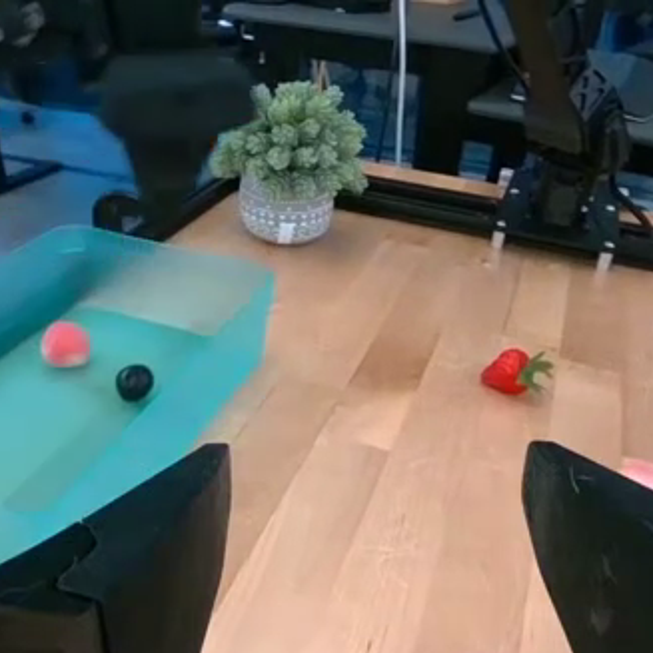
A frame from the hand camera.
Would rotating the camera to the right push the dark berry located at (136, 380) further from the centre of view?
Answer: yes
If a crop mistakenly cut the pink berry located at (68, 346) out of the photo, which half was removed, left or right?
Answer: left
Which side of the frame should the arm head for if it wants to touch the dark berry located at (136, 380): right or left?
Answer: left
